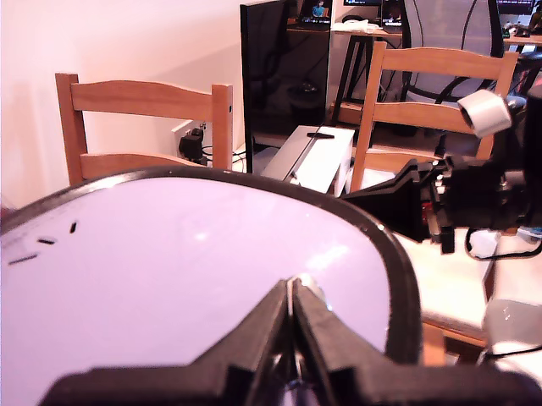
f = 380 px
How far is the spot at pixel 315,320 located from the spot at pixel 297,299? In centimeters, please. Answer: The distance is about 1.5 centimetres.
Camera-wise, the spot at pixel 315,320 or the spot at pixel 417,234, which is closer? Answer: The spot at pixel 315,320 is nearer.
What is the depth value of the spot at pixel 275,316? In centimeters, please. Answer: It's roughly 10.2 centimetres from the lens.
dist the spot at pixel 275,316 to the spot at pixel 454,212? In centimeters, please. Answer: My estimate is 32.3 centimetres.
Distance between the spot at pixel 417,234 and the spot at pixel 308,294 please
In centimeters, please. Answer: Looks like 30.7 centimetres.
